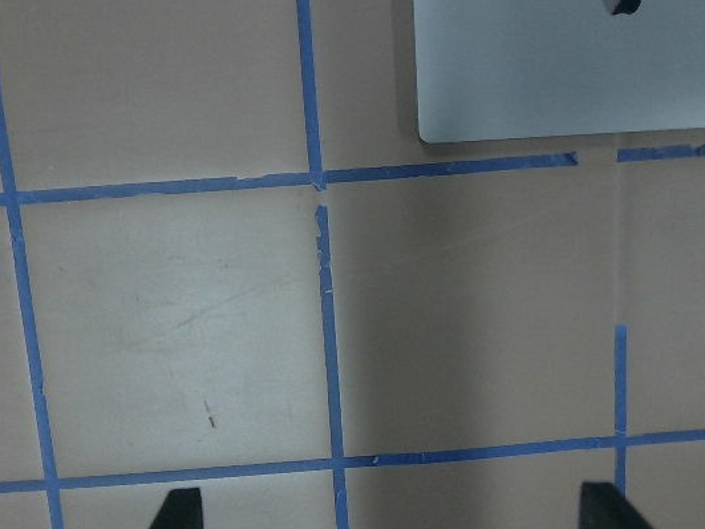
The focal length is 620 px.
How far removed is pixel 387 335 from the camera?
507mm

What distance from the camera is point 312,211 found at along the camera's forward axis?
491 mm

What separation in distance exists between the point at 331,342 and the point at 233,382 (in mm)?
88

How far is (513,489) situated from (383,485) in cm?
11.3

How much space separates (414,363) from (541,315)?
11.1 cm

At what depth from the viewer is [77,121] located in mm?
472

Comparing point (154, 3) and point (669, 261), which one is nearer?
point (154, 3)

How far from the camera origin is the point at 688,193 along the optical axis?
0.502 m

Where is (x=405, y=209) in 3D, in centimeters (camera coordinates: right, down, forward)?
(4.2, -4.4, 49.4)

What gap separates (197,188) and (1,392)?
23.5cm

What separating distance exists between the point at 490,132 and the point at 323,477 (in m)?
0.316

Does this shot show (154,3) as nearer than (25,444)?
Yes

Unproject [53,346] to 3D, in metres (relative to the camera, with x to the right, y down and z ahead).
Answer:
(-0.243, 0.067, 0.495)

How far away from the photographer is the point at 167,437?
51.1cm

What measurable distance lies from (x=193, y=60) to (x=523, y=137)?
261 millimetres

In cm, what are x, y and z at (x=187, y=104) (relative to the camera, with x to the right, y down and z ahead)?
(-12.7, -12.3, 47.5)

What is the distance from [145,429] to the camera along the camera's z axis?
1.669ft

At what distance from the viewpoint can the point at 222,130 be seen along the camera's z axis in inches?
18.84

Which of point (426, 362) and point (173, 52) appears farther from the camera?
point (426, 362)

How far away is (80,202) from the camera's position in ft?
1.578

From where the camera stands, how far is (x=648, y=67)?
0.479 meters
